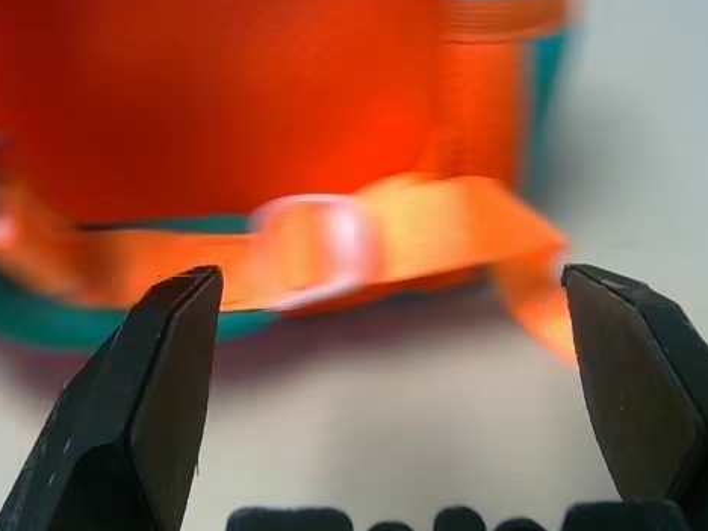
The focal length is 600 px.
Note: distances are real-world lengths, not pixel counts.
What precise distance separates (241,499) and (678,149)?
9.73 inches

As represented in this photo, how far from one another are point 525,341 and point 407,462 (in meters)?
0.06

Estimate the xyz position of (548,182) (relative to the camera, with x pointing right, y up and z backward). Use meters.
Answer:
(0.088, 0.038, -0.269)

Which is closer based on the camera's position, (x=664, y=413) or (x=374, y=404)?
(x=664, y=413)

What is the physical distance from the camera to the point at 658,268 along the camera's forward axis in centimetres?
23.8

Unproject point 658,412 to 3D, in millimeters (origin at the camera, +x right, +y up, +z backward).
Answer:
(46, -22, -90)

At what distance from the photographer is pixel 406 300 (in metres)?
0.24

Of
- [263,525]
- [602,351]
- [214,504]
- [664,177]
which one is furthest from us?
[664,177]

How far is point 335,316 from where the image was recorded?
23.5 centimetres

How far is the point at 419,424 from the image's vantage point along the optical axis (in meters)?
0.21

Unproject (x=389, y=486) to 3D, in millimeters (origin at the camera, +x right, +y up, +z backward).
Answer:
(11, -72, -194)

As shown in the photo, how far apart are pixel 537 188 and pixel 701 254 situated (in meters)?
0.07

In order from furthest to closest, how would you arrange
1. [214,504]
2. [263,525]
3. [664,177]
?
[664,177] > [214,504] > [263,525]

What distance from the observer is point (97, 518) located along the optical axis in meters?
0.08

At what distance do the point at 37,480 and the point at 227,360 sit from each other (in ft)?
0.51

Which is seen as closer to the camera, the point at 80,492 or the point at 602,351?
the point at 80,492

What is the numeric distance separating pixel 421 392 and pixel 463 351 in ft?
0.07

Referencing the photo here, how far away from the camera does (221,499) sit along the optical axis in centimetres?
19.6

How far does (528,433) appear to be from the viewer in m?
0.20

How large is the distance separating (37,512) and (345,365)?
0.514ft

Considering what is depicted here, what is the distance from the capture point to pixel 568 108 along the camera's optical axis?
0.30m

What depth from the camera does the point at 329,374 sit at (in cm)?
22.0

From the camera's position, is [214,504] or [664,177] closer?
[214,504]
